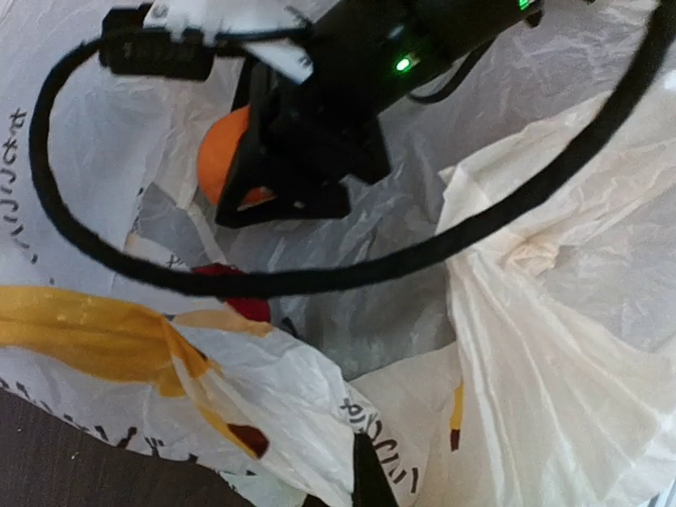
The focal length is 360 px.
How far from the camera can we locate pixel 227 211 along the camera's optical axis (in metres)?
0.187

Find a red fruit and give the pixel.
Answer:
(238, 301)

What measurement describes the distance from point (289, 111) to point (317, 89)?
0.019 metres

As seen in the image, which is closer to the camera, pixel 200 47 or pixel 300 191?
pixel 200 47

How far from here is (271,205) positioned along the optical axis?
0.181 meters

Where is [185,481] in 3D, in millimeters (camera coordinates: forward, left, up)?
(216, 122, -164)

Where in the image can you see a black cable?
(318, 275)

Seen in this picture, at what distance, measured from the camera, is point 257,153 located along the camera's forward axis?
14.4 cm

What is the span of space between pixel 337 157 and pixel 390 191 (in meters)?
0.103

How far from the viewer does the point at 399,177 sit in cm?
24.7

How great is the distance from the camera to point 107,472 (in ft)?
0.741

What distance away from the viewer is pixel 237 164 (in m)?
0.158

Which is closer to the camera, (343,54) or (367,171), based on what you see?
(343,54)

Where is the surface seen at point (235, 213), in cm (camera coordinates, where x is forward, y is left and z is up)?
(18.9, 6.2, 2.8)

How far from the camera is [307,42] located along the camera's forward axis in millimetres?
133

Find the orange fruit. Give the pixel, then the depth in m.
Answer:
[217,158], 0.187 m

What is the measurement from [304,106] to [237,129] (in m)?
0.062

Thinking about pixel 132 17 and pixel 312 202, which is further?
pixel 312 202

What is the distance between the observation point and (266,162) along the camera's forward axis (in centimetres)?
14.7

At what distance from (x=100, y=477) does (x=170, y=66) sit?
1.076ft
